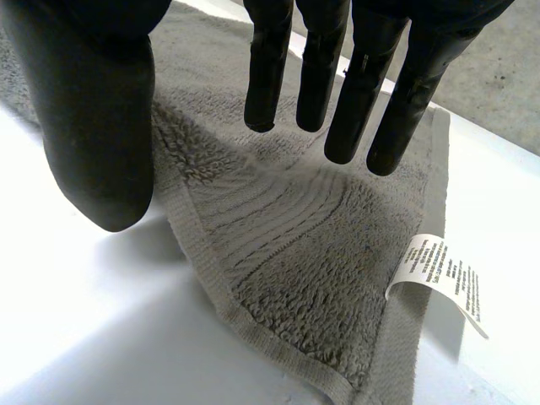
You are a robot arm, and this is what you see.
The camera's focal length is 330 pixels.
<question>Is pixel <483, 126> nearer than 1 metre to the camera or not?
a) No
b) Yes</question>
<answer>b</answer>
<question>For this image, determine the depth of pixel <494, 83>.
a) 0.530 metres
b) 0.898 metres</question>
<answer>a</answer>
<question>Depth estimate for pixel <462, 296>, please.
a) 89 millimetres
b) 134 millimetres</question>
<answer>b</answer>
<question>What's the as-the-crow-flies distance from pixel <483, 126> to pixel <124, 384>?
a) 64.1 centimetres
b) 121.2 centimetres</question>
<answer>a</answer>
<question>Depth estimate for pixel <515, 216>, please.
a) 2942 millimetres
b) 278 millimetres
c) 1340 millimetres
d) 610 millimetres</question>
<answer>b</answer>
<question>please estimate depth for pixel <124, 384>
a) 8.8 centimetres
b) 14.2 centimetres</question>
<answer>a</answer>
